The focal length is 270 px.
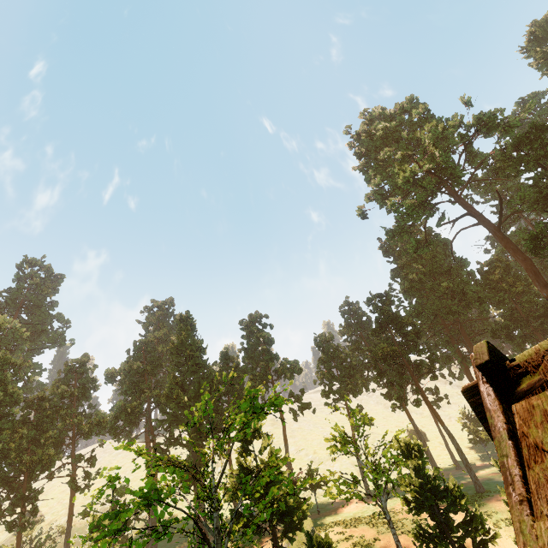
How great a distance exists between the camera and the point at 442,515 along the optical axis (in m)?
15.6

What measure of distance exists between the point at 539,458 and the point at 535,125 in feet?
129

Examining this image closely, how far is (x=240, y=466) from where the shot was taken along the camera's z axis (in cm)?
2391

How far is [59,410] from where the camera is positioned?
3991cm

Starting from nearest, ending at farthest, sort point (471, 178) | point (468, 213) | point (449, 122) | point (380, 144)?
point (449, 122), point (468, 213), point (471, 178), point (380, 144)

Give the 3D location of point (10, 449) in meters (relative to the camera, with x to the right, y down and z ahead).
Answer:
(-31.14, 20.81, 32.41)

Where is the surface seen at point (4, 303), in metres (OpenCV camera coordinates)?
(-54.42, 5.97, 55.38)

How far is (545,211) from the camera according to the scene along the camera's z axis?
29.9 meters

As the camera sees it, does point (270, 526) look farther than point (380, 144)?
No

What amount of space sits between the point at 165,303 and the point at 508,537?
62132 mm

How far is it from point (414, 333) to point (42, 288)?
2968 inches

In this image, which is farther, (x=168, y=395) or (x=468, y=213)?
(x=168, y=395)

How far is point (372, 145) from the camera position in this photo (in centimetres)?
4397

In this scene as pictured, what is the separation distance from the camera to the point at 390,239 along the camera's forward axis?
40.0 metres

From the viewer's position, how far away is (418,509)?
15.8m

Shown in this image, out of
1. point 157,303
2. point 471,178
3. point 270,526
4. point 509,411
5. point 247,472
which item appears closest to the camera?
point 509,411

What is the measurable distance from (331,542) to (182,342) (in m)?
39.8

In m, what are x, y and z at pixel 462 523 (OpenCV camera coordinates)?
(10.40, 13.75, 15.09)

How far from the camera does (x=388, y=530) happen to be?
24766mm

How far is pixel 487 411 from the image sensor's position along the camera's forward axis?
2672 mm

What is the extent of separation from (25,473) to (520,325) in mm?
63340

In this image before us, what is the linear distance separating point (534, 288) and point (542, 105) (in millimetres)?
54022
